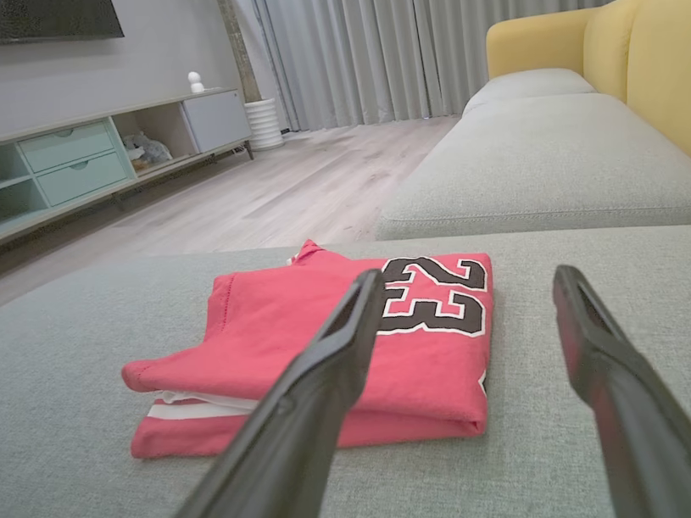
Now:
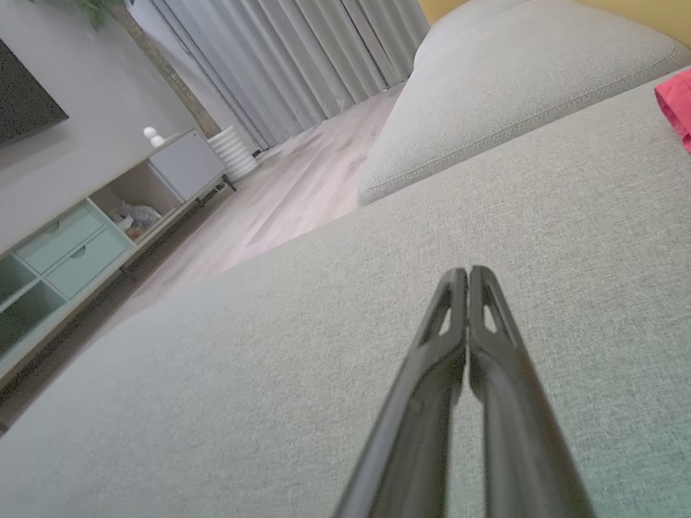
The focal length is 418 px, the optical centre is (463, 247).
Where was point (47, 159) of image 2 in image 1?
[87, 67]
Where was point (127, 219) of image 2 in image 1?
[139, 149]
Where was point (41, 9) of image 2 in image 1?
out of view
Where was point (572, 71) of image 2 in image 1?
[618, 182]
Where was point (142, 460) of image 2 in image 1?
[87, 442]
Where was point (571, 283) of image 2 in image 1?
[586, 425]
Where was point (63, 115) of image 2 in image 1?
[119, 33]
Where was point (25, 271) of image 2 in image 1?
[20, 165]
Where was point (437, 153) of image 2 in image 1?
[469, 212]
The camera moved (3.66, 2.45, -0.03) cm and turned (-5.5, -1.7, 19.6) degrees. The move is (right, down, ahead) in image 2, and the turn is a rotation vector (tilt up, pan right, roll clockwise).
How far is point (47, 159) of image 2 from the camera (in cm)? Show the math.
Match in image 1: (87, 67)
Lens distortion: too large to triangulate
Estimated depth ≈ 212.8 cm
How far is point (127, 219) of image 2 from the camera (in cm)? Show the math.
Match in image 1: (139, 149)
Lens distortion: small
Corrected for the turn = (139, 149) rotated by (5.5, 1.7, -19.6) degrees = (133, 222)
Parallax in x = 133 − 127 = 6 px, too small to triangulate
Estimated depth ≈ 229.1 cm
